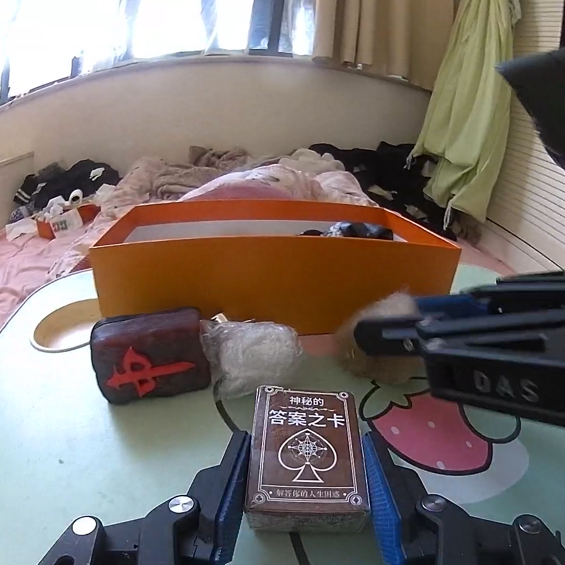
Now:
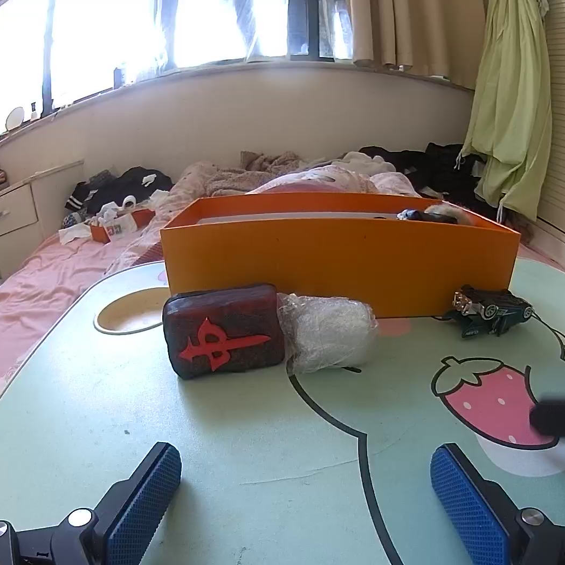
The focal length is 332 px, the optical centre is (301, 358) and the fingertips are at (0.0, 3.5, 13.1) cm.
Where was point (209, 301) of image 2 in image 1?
[134, 328]
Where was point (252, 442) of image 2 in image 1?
[178, 472]
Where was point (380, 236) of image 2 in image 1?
[310, 254]
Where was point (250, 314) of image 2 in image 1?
[173, 341]
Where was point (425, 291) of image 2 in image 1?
[353, 311]
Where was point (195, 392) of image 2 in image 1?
[124, 419]
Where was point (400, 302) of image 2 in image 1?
[331, 318]
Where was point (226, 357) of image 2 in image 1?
[151, 384]
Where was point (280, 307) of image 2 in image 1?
[203, 334]
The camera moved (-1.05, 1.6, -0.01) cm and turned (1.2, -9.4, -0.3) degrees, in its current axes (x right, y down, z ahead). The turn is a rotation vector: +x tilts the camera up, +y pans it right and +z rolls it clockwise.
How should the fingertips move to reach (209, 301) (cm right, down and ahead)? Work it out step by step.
Match in image 1: (134, 328)
Lens distortion: noticeable, but triangulation still works here
Corrected for the turn = (134, 328) rotated by (-1.2, 9.4, 0.3) degrees = (198, 336)
Disparity in y = 336 − 301 = 35 px
Pixels from centre = 336 − 358 = -22 px
Depth = (focal length × move down − pixels from centre × move ahead) / disparity = (332 × 1.6 − (-22) × (-0.01)) / 35 = (531.2 − 0.22) / 35 = 530.98 / 35 = 15.2 cm
Right of the camera ≈ -4.4 cm
Down from the camera ≈ -2.7 cm
From the fingertips = (right, down, depth) − fingertips = (-4.4, -2.7, 15.2) − (0.0, 3.5, 13.1) = (-4.4, -6.2, 2.1) cm
If I closed now, would that point be between the fingertips? no
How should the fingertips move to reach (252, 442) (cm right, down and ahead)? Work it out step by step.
Match in image 1: (178, 472)
Lens distortion: too large to triangulate
Depth by eye ≈ 13.3 cm
Right of the camera = (x − centre x) × depth / focal length = (252 − 301) × 13.3 / 332 = -2.0 cm
Down from the camera = (y − centre y) × depth / focal length = (442 − 358) × 13.3 / 332 = 3.4 cm
From the fingertips = (right, down, depth) − fingertips = (-2.0, 3.4, 13.3) − (0.0, 3.5, 13.1) = (-2.0, -0.1, 0.2) cm
If I closed now, would that point be between the fingertips? yes
